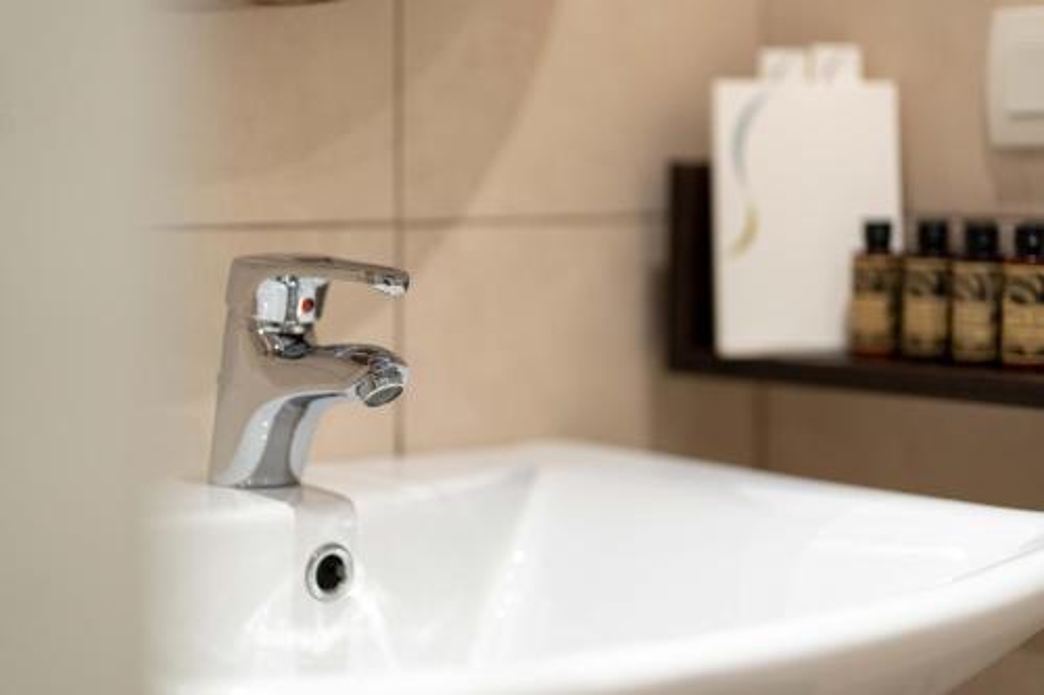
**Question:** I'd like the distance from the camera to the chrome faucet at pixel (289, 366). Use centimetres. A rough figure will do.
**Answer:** Roughly 133 centimeters

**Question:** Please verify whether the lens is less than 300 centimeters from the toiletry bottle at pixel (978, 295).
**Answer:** Yes

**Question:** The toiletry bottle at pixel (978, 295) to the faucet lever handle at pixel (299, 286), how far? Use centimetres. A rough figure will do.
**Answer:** Roughly 45 centimeters

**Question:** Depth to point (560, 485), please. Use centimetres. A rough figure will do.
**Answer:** Roughly 149 centimeters

